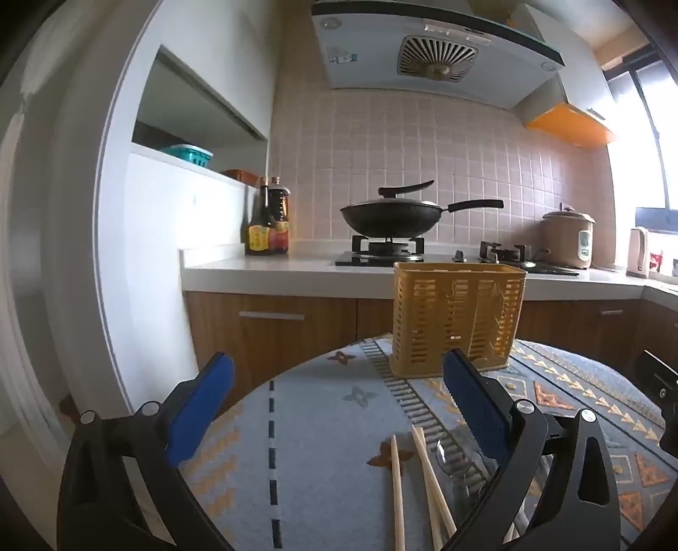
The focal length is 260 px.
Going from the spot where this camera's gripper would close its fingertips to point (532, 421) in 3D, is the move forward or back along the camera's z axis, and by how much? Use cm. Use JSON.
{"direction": "back", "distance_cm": 7.6}

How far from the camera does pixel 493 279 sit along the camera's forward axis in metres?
0.287

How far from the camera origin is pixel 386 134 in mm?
982

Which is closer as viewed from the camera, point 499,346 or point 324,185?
point 499,346

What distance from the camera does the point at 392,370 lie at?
34.2cm

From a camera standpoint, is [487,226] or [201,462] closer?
[201,462]

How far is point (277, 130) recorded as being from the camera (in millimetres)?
1011

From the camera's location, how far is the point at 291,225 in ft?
3.549

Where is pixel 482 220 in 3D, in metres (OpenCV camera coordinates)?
(0.636, -0.269, 1.013)

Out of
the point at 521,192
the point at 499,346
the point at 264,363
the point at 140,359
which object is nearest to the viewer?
the point at 499,346

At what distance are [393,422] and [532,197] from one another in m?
1.269

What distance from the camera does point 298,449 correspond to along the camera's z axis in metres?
0.204

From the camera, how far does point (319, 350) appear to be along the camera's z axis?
0.535m

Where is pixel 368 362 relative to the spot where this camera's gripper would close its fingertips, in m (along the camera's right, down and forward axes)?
(0.043, 0.085, 0.238)

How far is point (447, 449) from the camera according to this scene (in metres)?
0.191

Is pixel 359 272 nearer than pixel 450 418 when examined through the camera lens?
No

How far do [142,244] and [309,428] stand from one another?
436mm

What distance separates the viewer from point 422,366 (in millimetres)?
320

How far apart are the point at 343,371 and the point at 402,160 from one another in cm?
95.0

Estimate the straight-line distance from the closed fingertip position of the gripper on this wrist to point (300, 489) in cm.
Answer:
13.8

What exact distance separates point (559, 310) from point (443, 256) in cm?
44.6

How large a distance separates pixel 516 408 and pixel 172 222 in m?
0.617

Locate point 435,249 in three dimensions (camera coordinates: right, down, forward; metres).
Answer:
(0.400, -0.133, 1.026)

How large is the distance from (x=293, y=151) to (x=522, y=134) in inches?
44.85

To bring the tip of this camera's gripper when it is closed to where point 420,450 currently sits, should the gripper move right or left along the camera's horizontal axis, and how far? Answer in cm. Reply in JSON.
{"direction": "right", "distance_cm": 7.5}

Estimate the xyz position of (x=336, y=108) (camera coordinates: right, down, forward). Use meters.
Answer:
(-0.012, -0.765, 0.975)

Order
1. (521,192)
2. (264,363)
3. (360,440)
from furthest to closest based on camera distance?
1. (521,192)
2. (264,363)
3. (360,440)
